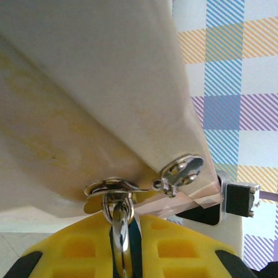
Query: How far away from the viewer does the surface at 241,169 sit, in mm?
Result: 586mm
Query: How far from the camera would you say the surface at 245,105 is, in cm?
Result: 57.6cm
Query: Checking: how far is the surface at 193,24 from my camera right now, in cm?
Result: 61.5cm
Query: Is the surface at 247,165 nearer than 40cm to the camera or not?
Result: nope
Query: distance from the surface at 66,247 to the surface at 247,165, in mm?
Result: 591mm
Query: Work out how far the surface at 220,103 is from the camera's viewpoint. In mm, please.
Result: 598mm
